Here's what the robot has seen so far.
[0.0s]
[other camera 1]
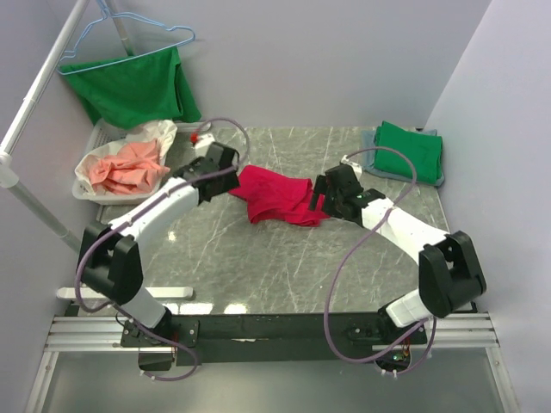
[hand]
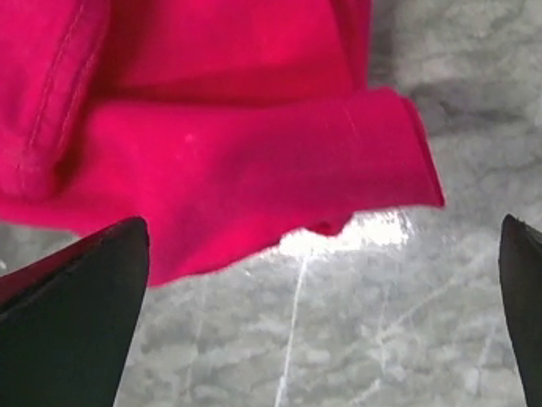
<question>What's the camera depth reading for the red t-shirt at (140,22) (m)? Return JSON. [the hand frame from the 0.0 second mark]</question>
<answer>{"estimate_m": 0.180}</answer>
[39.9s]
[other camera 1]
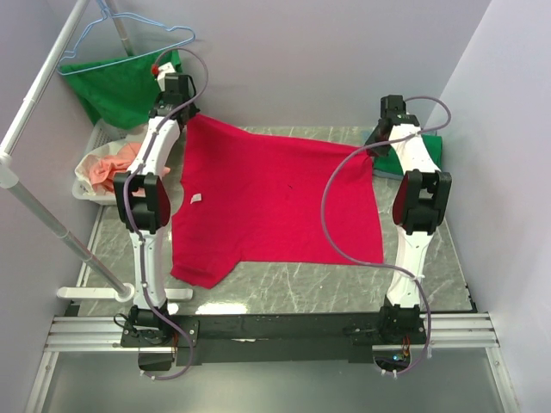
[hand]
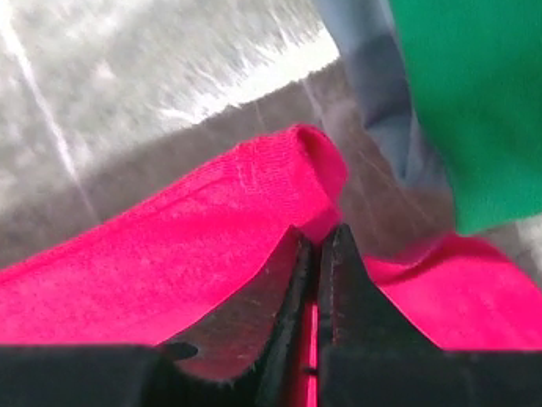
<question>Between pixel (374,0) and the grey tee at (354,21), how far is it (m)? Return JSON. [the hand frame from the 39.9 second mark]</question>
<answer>{"estimate_m": 0.010}</answer>
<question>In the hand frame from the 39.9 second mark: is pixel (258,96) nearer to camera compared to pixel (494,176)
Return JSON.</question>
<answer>{"estimate": false}</answer>
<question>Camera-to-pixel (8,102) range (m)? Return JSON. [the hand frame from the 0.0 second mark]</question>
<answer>{"estimate_m": 0.175}</answer>
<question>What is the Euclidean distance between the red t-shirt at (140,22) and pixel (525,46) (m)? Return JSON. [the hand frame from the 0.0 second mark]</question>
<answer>{"estimate_m": 0.122}</answer>
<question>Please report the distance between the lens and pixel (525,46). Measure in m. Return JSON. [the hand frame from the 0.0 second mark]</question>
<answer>{"estimate_m": 0.192}</answer>
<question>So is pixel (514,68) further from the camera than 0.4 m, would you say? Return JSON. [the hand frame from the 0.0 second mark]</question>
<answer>{"estimate": false}</answer>
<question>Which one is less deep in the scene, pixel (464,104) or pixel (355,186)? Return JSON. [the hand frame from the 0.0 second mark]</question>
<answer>{"estimate": "pixel (355,186)"}</answer>
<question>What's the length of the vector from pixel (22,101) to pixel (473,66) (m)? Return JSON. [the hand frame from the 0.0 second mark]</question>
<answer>{"estimate_m": 0.139}</answer>
